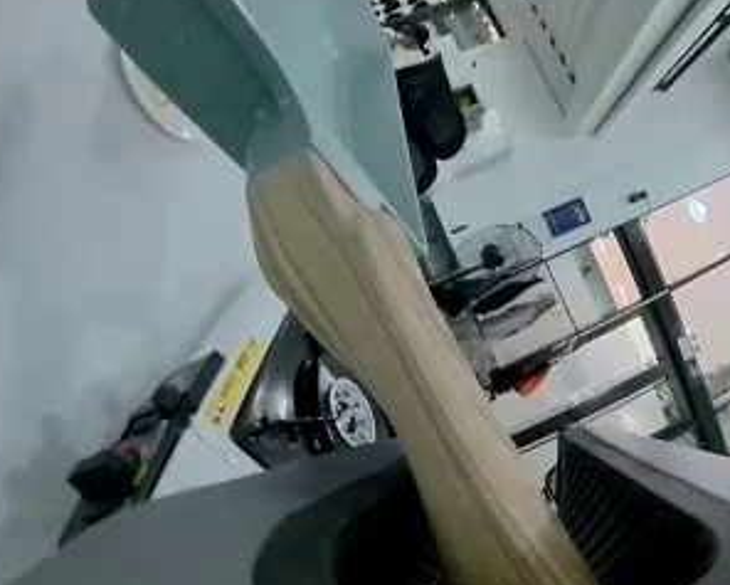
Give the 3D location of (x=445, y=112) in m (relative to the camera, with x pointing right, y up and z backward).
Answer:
(0.212, 0.539, -1.025)

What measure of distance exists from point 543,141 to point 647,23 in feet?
6.691

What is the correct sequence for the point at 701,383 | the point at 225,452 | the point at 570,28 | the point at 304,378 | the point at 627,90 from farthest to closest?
the point at 701,383 > the point at 570,28 > the point at 627,90 > the point at 304,378 > the point at 225,452

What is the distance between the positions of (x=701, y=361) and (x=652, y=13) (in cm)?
395.8

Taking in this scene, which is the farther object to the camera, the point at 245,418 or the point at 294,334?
the point at 294,334

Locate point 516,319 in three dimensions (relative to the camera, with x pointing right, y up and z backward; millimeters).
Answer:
(1384, -283, -3300)

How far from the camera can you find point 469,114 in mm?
3181

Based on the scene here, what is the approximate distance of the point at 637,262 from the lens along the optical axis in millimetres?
3300

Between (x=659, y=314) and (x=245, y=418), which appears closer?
(x=245, y=418)

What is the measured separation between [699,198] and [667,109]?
1178mm

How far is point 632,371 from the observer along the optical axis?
3.422 meters

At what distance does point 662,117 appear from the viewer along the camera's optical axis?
2.896m

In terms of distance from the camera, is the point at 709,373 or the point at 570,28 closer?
the point at 570,28

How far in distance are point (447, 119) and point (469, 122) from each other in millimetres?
2591

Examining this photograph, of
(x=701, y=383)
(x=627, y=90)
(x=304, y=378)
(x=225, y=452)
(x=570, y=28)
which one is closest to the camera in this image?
(x=225, y=452)

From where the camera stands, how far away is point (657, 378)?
333.0 cm

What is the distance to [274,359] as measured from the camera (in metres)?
0.305

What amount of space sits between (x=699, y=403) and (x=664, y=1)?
14.161ft

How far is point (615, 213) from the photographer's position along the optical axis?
10.453 feet

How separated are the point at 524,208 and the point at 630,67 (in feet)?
5.881

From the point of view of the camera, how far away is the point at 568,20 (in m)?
2.645

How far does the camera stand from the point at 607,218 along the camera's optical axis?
321.6cm

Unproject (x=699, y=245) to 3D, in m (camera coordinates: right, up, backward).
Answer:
(3.769, 0.455, -3.083)
